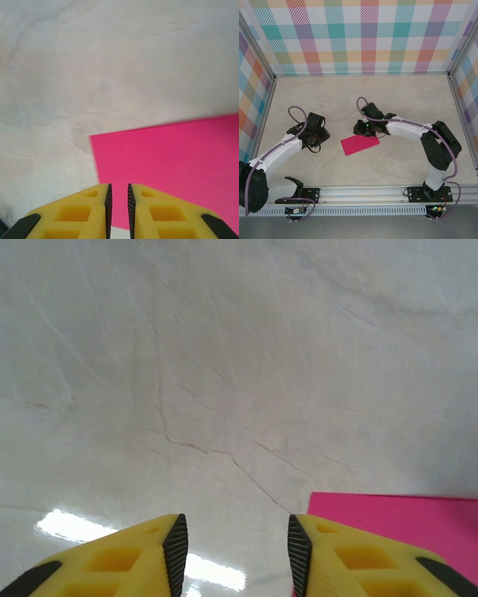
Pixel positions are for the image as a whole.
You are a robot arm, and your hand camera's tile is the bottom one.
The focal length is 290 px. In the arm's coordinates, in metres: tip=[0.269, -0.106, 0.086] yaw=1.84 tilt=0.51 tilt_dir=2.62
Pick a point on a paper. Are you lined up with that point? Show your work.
Paper: at (403, 511)
Where the gripper would land: (188, 472)
Error right in the picture ≈ 0.159 m
Error up in the picture ≈ -0.047 m
Picture right, in the arm's axes = (cos(yaw), sin(yaw)) = (cos(1.84), sin(1.84)) = (-0.266, 0.964)
Picture up, in the arm's axes = (-sin(yaw), cos(yaw)) = (-0.964, -0.266)
Move = error right * picture right + error up * picture up = 0.159 * (-0.266, 0.964) + (-0.047) * (-0.964, -0.266) = (0.003, 0.166) m
Target = tip + move = (0.269, -0.106) + (0.003, 0.166) = (0.272, 0.060) m
Distance to move = sqrt(0.003^2 + 0.166^2) = 0.166 m
Lined up (within 0.02 m)? 0.166 >= 0.02, so no
